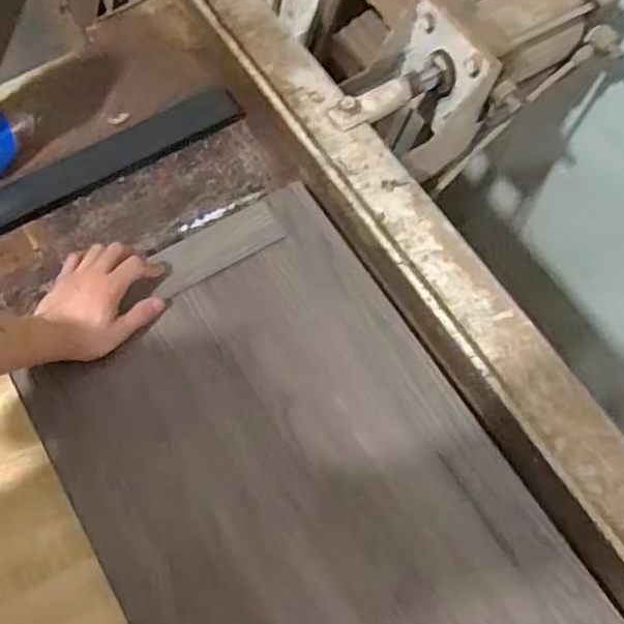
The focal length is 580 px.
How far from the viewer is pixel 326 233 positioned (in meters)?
0.674

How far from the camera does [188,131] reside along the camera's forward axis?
2.415 feet

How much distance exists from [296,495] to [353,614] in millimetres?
119

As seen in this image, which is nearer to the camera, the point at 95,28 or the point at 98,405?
the point at 98,405

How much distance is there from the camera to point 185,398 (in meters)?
0.586

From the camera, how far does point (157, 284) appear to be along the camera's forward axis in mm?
623

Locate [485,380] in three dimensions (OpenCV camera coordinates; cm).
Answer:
(16.4, 7.0, 58.2)

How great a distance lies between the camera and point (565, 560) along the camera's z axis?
530 millimetres

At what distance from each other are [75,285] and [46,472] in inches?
7.63

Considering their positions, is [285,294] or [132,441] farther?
[285,294]

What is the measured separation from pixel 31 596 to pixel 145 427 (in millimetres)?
188

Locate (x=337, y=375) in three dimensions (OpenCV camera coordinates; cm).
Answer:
(2.4, 7.1, 62.4)

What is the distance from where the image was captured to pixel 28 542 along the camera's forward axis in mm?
487

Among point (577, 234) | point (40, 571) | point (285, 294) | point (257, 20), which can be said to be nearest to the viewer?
point (40, 571)

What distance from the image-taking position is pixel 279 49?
76.9 centimetres

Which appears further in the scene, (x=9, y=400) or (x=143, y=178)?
(x=143, y=178)

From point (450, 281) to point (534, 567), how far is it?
293 mm

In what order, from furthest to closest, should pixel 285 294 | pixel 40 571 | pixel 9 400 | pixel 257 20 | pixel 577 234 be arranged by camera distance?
pixel 577 234
pixel 257 20
pixel 285 294
pixel 9 400
pixel 40 571

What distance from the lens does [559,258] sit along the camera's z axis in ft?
3.743

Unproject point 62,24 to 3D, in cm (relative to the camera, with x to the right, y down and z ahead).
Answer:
(-74.1, -83.1, 173.5)

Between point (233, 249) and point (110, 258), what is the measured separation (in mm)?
140

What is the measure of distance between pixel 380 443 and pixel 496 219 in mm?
771

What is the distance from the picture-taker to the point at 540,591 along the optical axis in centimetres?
51.8
